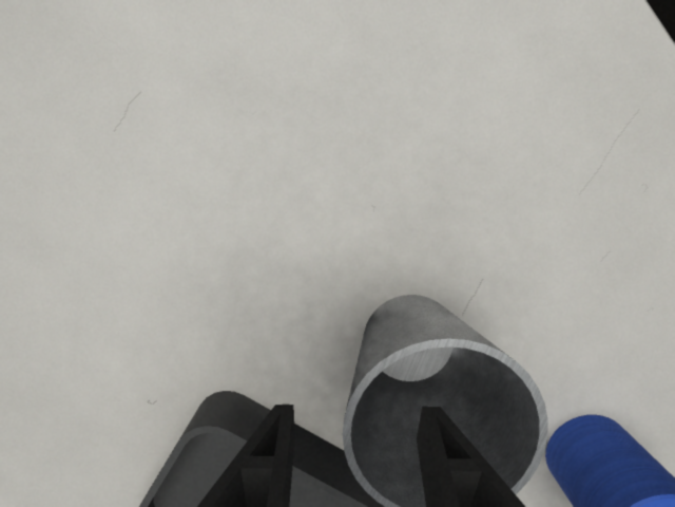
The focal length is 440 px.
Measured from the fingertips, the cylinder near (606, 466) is 18 cm away.
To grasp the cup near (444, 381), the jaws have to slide right.
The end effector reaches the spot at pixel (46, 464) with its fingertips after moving 18 cm left, 16 cm down and 9 cm forward.
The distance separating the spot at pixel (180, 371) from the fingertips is 18 cm.
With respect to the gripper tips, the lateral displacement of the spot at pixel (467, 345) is 4 cm right.
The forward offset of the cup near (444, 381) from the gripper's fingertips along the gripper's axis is 10 cm.
